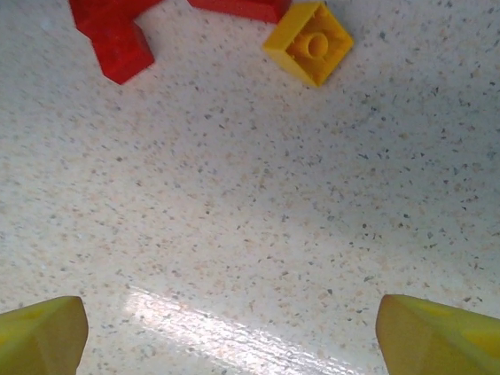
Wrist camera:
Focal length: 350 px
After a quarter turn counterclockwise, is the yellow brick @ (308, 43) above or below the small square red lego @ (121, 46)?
Above.
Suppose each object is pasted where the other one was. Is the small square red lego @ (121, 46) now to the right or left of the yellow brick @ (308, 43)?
Right.
